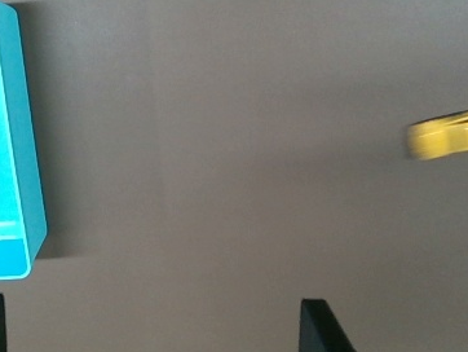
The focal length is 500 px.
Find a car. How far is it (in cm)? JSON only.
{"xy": [462, 135], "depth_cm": 60.0}
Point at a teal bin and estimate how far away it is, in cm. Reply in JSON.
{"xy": [26, 146], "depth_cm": 61.5}
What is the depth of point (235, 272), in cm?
67.4
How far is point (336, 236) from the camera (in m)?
0.66
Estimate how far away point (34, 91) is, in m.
0.64
